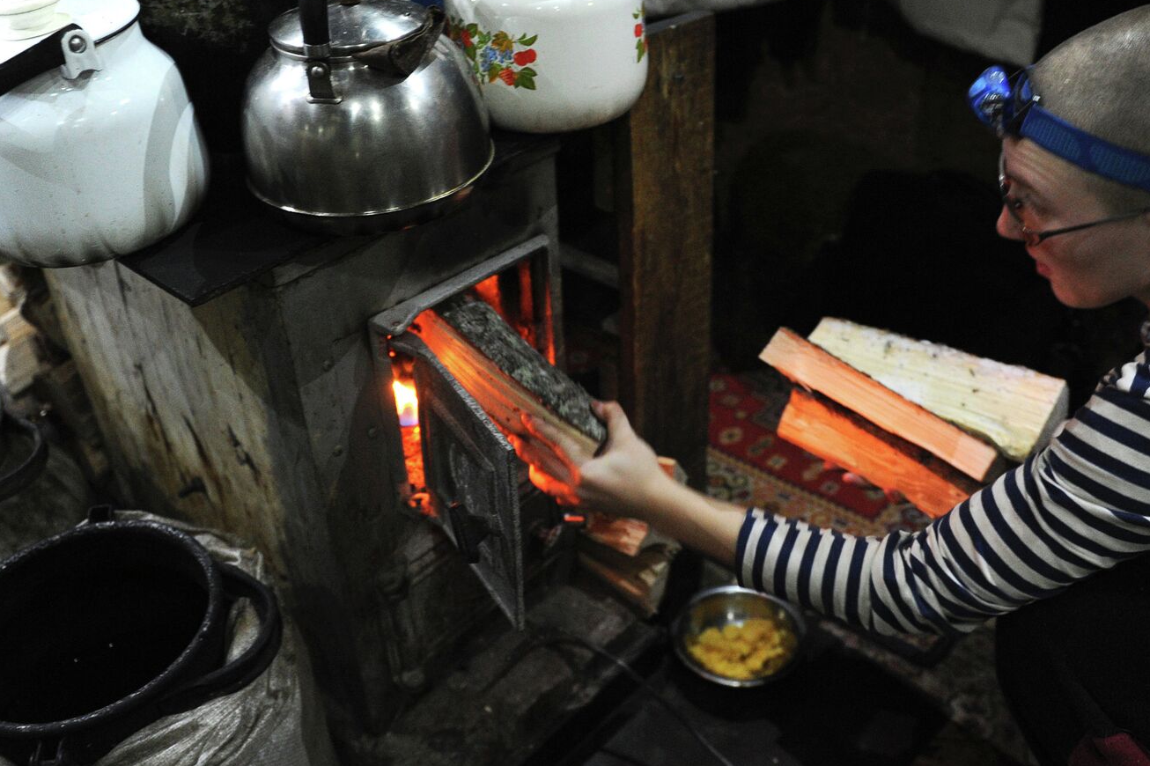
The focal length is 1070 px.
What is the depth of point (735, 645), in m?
3.064
